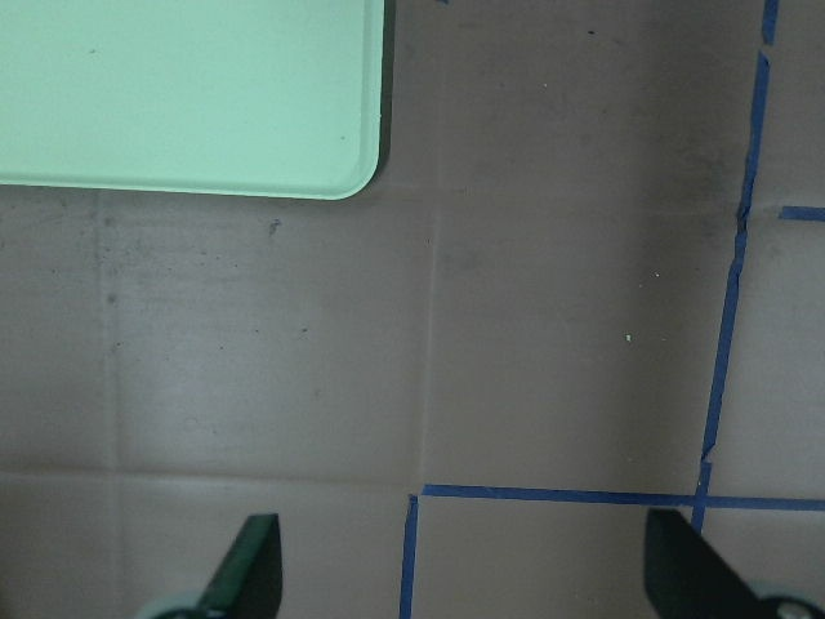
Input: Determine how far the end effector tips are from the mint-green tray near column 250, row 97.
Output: 36.6cm
